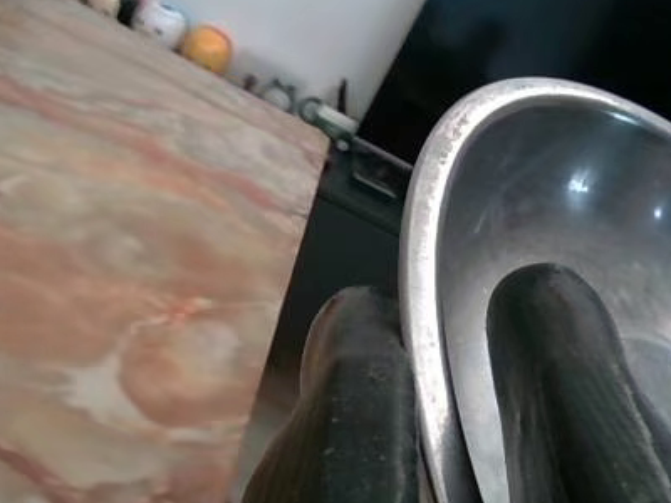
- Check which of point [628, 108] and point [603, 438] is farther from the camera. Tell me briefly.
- point [628, 108]
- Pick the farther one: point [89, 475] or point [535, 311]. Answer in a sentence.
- Point [89, 475] is farther.
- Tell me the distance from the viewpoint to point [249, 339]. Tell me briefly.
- About 40.9 centimeters from the camera.
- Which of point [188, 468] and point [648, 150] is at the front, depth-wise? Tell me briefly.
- Going with point [648, 150].
